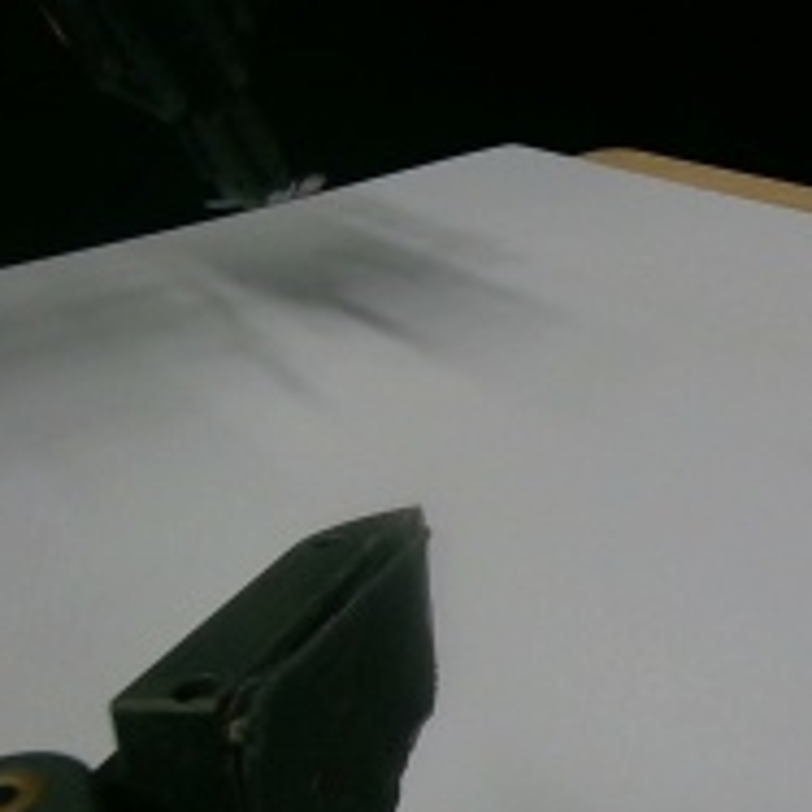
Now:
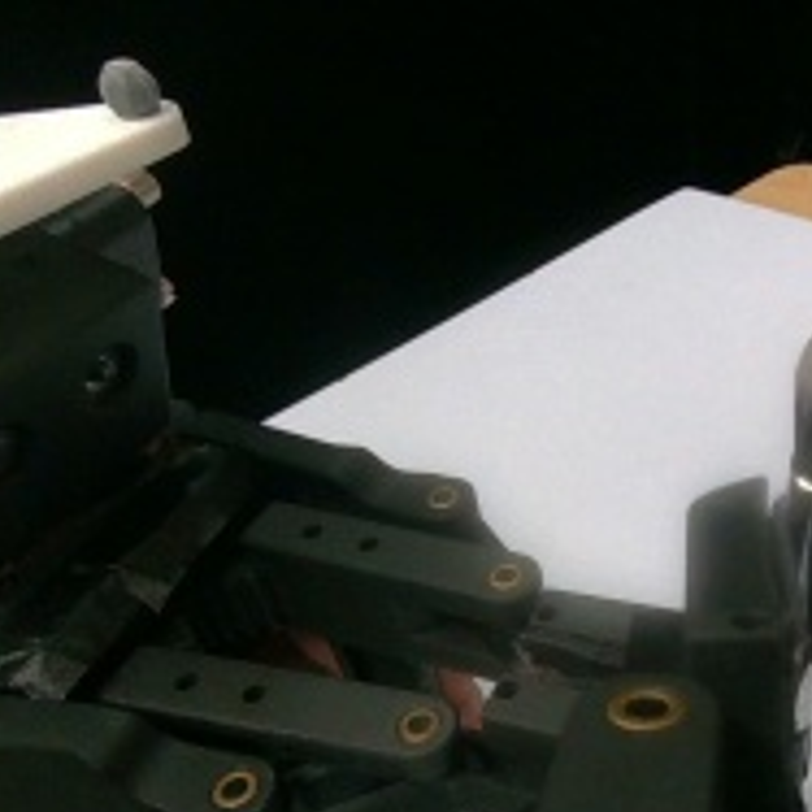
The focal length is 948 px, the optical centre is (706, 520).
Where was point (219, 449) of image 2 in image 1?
moved
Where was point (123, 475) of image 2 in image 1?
out of view
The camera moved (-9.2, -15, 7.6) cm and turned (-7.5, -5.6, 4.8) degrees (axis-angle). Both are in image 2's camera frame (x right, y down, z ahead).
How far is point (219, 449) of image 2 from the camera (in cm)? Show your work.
In image 1: it moved, so can't triangulate
Depth by eye ≈ 15.7 cm
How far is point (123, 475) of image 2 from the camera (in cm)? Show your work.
In image 1: out of view, so can't triangulate
Depth by eye ≈ 14.8 cm
